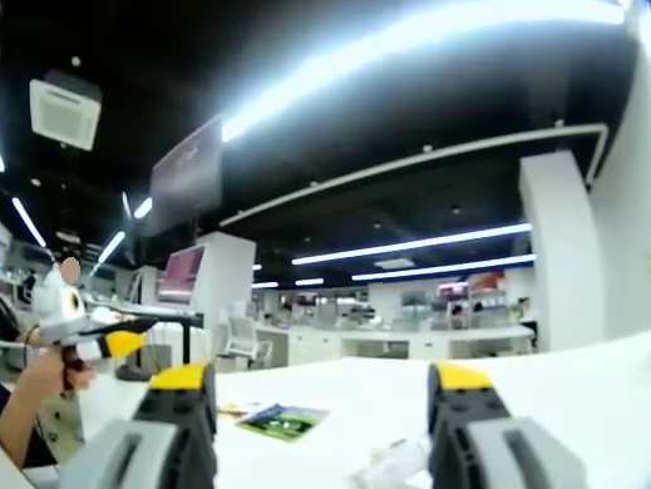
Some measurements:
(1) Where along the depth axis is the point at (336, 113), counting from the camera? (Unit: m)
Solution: 2.37 m
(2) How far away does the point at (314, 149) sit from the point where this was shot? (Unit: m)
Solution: 2.92 m
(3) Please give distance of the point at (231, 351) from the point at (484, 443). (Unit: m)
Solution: 3.56 m
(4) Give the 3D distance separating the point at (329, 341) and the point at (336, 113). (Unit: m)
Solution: 2.40 m
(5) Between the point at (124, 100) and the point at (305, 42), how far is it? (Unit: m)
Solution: 1.84 m
